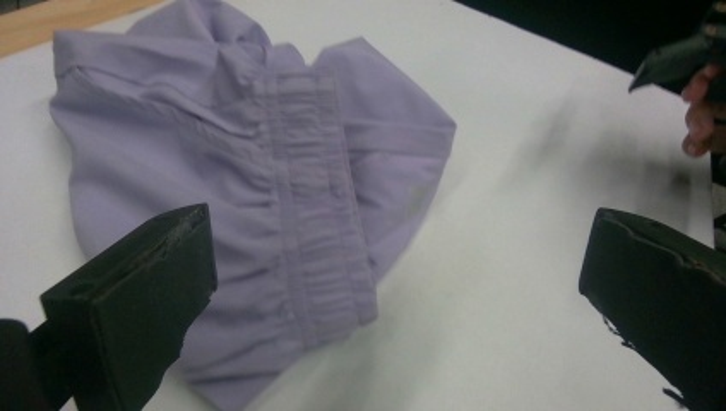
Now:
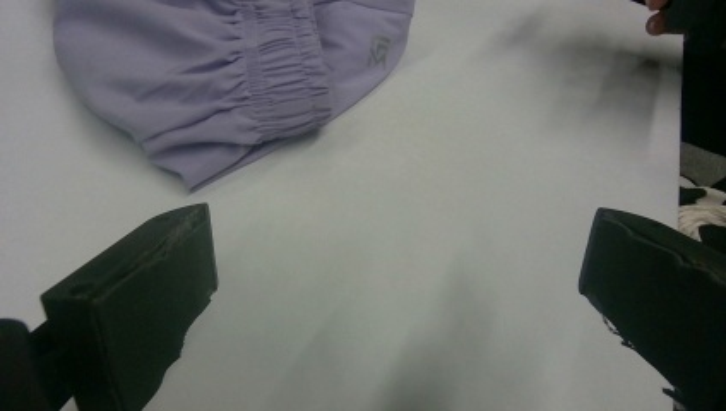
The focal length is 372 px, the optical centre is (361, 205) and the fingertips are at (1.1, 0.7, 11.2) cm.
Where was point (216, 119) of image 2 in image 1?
[258, 348]
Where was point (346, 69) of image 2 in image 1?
[383, 228]
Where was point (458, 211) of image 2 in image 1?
out of view
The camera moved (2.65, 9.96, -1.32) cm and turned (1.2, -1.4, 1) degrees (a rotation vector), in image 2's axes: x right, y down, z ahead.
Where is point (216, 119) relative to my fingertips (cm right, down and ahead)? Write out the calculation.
Match in image 1: (258, 348)
Lens distortion: small
Corrected for the turn = (258, 348) rotated by (-1.2, 1.4, -1) degrees = (269, 358)
Parallax in y = 358 - 119 = 239 px
Pixels from centre = 358 - 205 = 153 px
Depth = (focal length * move down - pixels from centre * move ahead) / parallax = (372 * 9.96 - 153 * (-1.32)) / 239 = (3705.12 - (-201.96)) / 239 = 3907.08 / 239 = 16.3 cm
Right of the camera = (x - centre x) * depth / focal length = (216 - 361) * 16.3 / 372 = -6.4 cm
Down from the camera = (y - centre y) * depth / focal length = (119 - 205) * 16.3 / 372 = -3.8 cm
Offset = (right, down, depth) - fingertips = (-6.4, -3.8, 16.3) - (1.1, 0.7, 11.2) = (-7.5, -4.5, 5.1) cm
If I closed now, would that point be between the fingertips? no
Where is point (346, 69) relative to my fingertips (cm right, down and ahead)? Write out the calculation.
Match in image 1: (383, 228)
Lens distortion: small
Corrected for the turn = (383, 228) rotated by (-1.2, 1.4, -1) degrees = (393, 235)
Parallax in y = 235 - 69 = 166 px
Pixels from centre = 235 - 205 = 30 px
Depth = (focal length * move down - pixels from centre * move ahead) / parallax = (372 * 9.96 - 30 * (-1.32)) / 166 = (3705.12 - (-39.6)) / 166 = 3744.72 / 166 = 22.6 cm
Right of the camera = (x - centre x) * depth / focal length = (346 - 361) * 22.6 / 372 = -0.9 cm
Down from the camera = (y - centre y) * depth / focal length = (69 - 205) * 22.6 / 372 = -8.3 cm
Offset = (right, down, depth) - fingertips = (-0.9, -8.3, 22.6) - (1.1, 0.7, 11.2) = (-2.0, -9.0, 11.4) cm
If I closed now, would that point be between the fingertips? no
